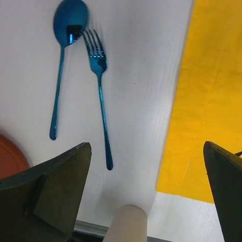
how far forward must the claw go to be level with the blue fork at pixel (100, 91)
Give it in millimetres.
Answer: 124
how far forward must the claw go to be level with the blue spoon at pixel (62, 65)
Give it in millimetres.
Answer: 144
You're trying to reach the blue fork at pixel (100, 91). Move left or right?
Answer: left
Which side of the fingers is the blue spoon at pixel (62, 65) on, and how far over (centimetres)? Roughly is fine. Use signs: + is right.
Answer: -11
